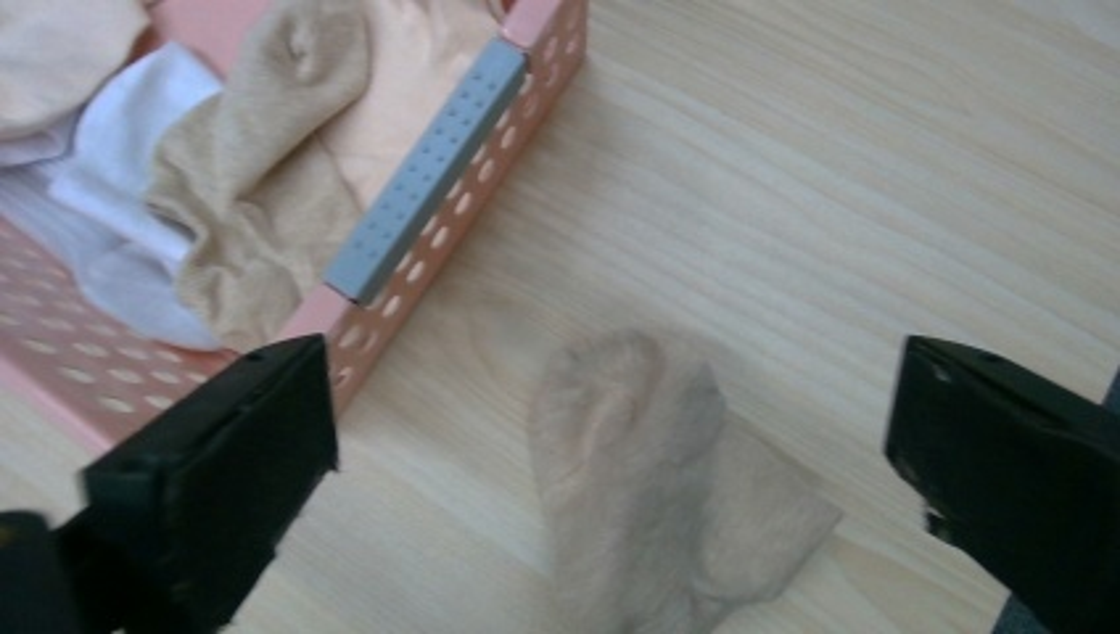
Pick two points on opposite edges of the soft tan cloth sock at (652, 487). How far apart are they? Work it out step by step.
Physical size ≈ 8.2 cm
Opposite edges: (555, 576), (725, 422)
Apparent size = √((725 - 555)² + (576 - 422)²) = 229 px
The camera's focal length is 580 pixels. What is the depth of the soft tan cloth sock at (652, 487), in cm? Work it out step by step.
Distance = focal length × physical size / apparent size = 580 × 8.2 / 229 = 20.8 cm
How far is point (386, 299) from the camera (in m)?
0.190
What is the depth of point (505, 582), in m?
0.207
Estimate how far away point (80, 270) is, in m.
0.215
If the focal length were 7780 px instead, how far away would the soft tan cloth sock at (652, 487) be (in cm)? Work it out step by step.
Distance = focal length × physical size / apparent size = 7780 × 8.2 / 229 = 278.6 cm
